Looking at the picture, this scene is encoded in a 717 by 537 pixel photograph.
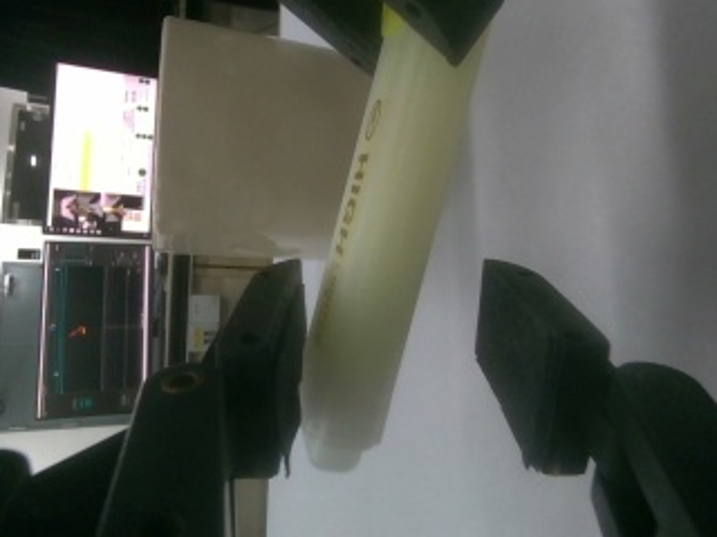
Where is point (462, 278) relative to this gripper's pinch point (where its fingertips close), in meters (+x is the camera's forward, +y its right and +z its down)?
(0.069, 0.032, -0.004)

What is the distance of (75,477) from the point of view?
0.196 ft

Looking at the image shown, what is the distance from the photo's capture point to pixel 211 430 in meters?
0.060

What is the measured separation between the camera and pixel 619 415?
6.5 centimetres

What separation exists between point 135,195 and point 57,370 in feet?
2.641

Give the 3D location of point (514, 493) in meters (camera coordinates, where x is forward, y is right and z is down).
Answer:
(0.155, 0.049, 0.071)

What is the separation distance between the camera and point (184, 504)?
49 millimetres

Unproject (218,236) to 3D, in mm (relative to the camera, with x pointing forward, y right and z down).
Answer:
(191, -55, -13)

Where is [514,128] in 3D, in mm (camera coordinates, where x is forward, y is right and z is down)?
(159, 51, -46)

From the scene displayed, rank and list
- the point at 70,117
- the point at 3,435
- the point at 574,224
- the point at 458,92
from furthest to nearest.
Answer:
the point at 3,435 → the point at 70,117 → the point at 574,224 → the point at 458,92

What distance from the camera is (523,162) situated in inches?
6.11

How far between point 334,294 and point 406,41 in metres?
0.047

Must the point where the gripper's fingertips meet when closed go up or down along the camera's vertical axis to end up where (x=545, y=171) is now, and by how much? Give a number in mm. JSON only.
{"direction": "up", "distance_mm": 37}

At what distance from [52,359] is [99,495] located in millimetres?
2314

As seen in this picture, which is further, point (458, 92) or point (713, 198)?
point (713, 198)

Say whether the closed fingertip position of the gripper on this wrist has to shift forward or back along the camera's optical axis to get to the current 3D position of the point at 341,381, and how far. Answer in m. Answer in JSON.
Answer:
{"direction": "back", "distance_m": 0.029}

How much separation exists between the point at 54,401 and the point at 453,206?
2284 mm

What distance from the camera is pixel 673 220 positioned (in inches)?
4.39

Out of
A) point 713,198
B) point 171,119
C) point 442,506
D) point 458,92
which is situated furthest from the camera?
point 442,506

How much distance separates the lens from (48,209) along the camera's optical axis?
198.3cm

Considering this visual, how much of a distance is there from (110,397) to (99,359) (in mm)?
170

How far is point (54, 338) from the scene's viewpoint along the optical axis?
6.509 ft

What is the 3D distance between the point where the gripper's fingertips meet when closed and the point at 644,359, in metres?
0.063

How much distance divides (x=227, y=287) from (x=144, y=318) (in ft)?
2.660

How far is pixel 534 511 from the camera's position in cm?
14.7

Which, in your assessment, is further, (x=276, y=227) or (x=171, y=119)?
(x=276, y=227)

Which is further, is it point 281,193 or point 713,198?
point 281,193
